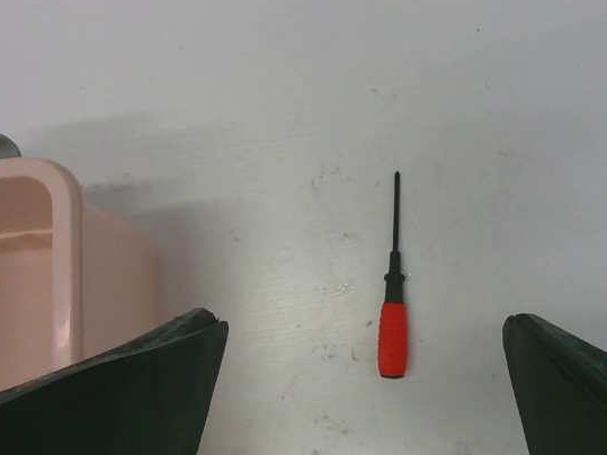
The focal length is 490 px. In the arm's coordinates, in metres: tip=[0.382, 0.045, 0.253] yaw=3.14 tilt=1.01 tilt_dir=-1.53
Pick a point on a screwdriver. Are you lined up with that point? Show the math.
Screwdriver: pixel (393, 321)
Going straight down, the gripper lands at: (389, 320)
Error right in the picture ≈ 0.003 m
Error up in the picture ≈ 0.000 m
Picture right, in the arm's axes = (cos(yaw), sin(yaw)) = (cos(3.14), sin(3.14)) = (-1.000, 0.002)
Picture up, in the arm's axes = (-sin(yaw), cos(yaw)) = (-0.002, -1.000)
Move = error right × picture right + error up × picture up = 0.003 × (-1.000, 0.002) + 0.000 × (-0.002, -1.000) = (-0.003, 0.000) m
Target = tip + move = (0.382, 0.045) + (-0.003, 0.000) = (0.379, 0.045) m
Distance to move = √((-0.003)² + 0.000²) = 0.003 m
Lined up (within 0.02 m)? 0.003 < 0.02, so yes
